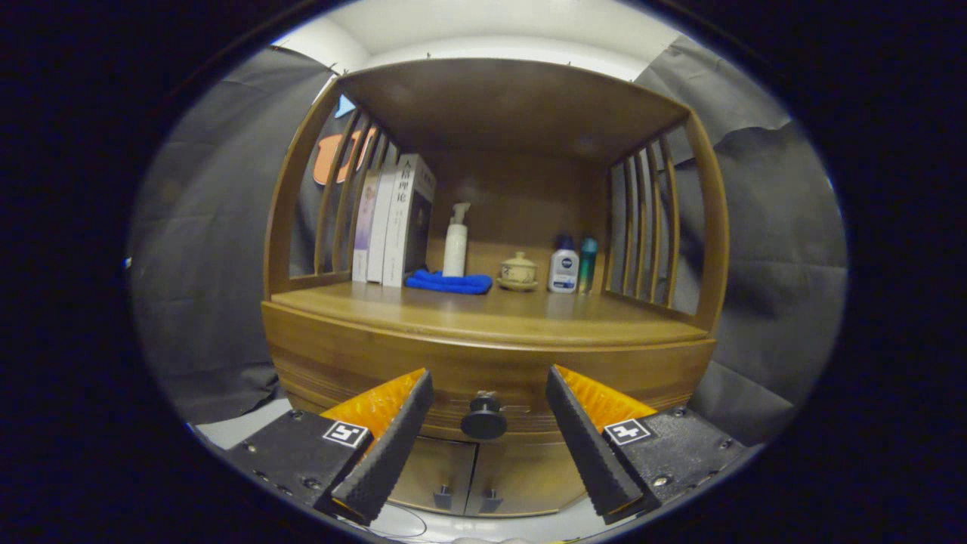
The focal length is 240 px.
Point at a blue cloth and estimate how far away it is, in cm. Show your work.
Location: (471, 284)
Edge pixels: (407, 279), (490, 285)
Apparent size = √((490 - 407)² + (285 - 279)²) = 83 px
True size ≈ 14.7 cm
Distance from the camera = focal length · true size / apparent size = 240 · 14.7 / 83 = 42.5 cm
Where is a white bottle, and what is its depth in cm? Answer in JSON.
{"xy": [455, 250], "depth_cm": 49.6}
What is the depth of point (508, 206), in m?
0.53
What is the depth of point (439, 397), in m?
0.20
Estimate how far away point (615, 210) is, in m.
0.49
